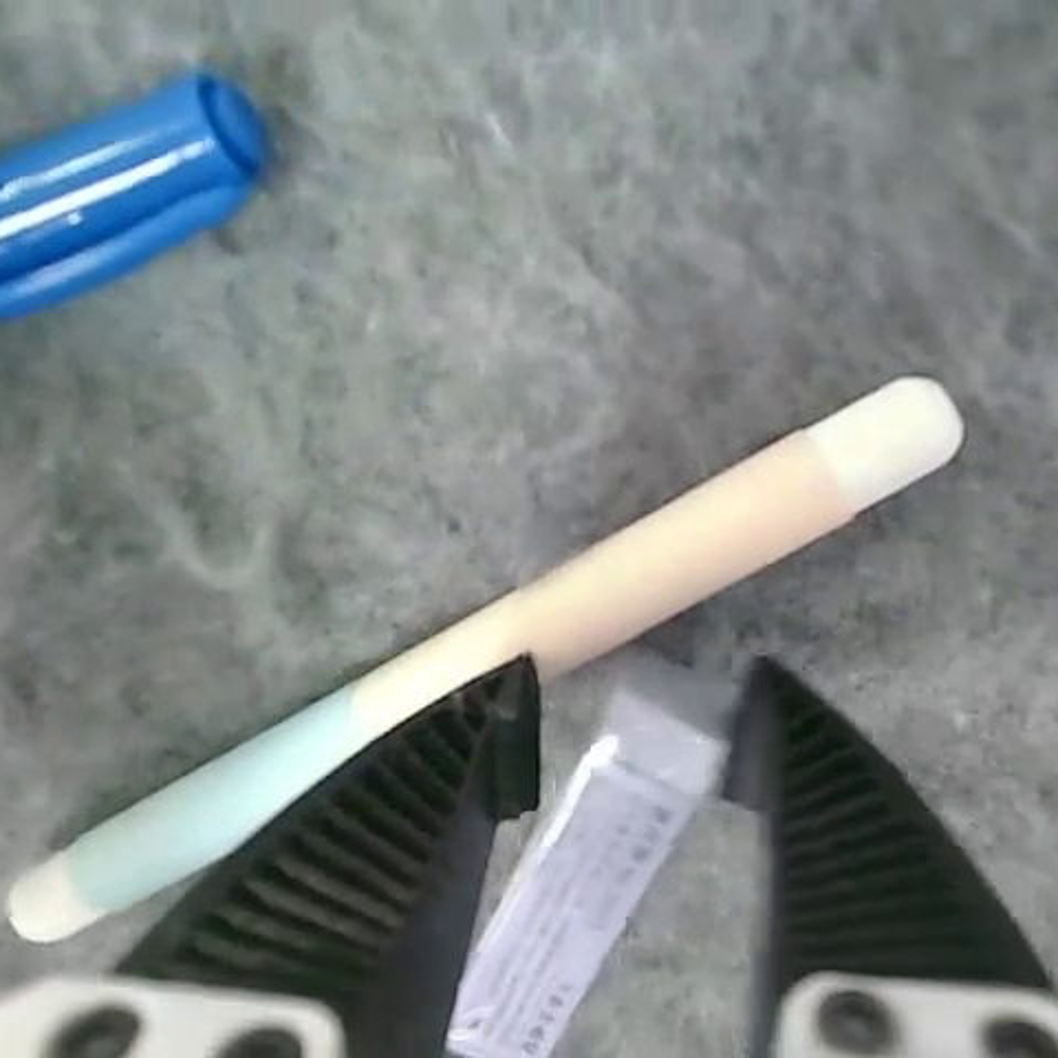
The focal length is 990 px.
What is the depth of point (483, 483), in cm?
12.0
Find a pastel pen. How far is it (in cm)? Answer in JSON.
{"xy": [613, 578], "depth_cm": 12.0}
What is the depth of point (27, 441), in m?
0.120
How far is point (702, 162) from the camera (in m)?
0.108
